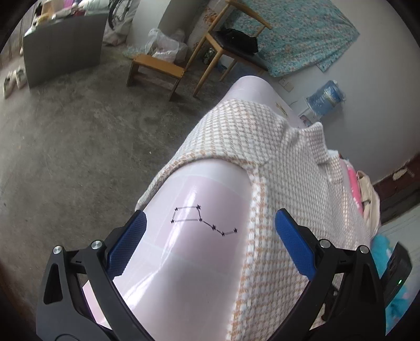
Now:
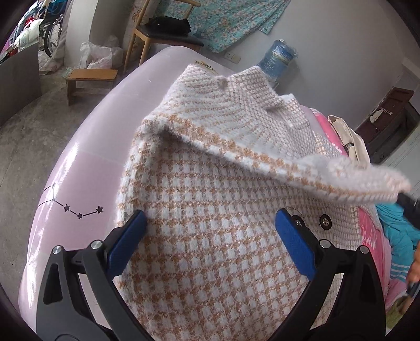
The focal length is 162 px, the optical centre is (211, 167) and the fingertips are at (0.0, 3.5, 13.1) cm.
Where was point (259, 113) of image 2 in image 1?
[314, 168]
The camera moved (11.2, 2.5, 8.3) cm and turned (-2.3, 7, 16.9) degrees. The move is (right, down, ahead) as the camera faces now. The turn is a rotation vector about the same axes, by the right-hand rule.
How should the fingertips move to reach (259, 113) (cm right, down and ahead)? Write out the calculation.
Same point in image 1: (314, 168)
Lens distortion: too large to triangulate
Depth ~ 29.4 cm
Right of the camera ~ 9.4 cm
Down from the camera ~ -10.5 cm
Offset = (right, down, depth) - fingertips = (9.4, -10.5, 29.4) - (0.0, 3.5, 13.1) = (9.4, -14.0, 16.3) cm
Between the fingers? no
